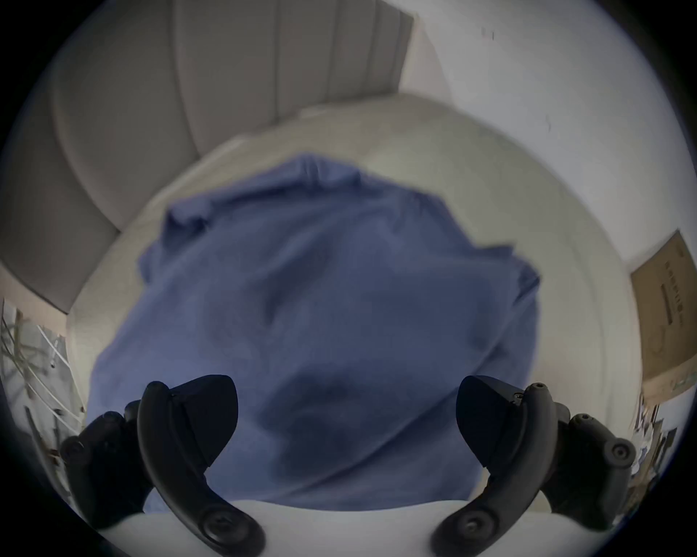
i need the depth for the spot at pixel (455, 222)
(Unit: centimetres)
Around 20 cm
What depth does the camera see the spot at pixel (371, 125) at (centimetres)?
Around 31 cm
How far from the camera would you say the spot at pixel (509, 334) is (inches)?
Around 5 in
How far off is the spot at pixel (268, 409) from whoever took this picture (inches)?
Around 4 in
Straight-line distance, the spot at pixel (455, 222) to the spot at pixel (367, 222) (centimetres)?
Around 10 cm
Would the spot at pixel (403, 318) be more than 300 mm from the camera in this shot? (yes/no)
No
